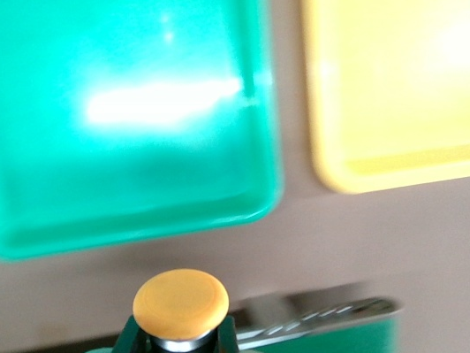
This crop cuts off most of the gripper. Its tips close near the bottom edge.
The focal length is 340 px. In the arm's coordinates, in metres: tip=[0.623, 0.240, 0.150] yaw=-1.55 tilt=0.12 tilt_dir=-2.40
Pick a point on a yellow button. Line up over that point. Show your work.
Yellow button: pixel (182, 303)
Spot straight below the gripper: (182, 337)
Offset right in the picture ≈ 0.001 m
Offset up in the picture ≈ 0.028 m
Picture right, in the arm's axes = (cos(yaw), sin(yaw)) = (cos(-1.55), sin(-1.55)) = (0.021, -1.000)
Picture up, in the arm's axes = (-sin(yaw), cos(yaw)) = (1.000, 0.021)
Move = offset right * picture right + offset up * picture up = 0.001 * (0.021, -1.000) + 0.028 * (1.000, 0.021) = (0.028, 0.000) m
Target = tip + move = (0.623, 0.240) + (0.028, 0.000) = (0.651, 0.240) m
Distance to move = sqrt(0.028^2 + 0.000^2) = 0.028 m
Lined up already (within 0.02 m)? 0.028 >= 0.02, so no
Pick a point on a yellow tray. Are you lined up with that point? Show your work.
Yellow tray: pixel (396, 65)
Spot straight below the gripper: (182, 337)
Offset right in the picture ≈ 0.190 m
Offset up in the picture ≈ 0.155 m
Picture right, in the arm's axes = (cos(yaw), sin(yaw)) = (cos(-1.55), sin(-1.55)) = (0.021, -1.000)
Picture up, in the arm's axes = (-sin(yaw), cos(yaw)) = (1.000, 0.021)
Move = offset right * picture right + offset up * picture up = 0.190 * (0.021, -1.000) + 0.155 * (1.000, 0.021) = (0.159, -0.187) m
Target = tip + move = (0.623, 0.240) + (0.159, -0.187) = (0.782, 0.053) m
Distance to move = sqrt(0.159^2 + (-0.187)^2) = 0.245 m
Lined up (within 0.02 m)? 0.245 >= 0.02, so no
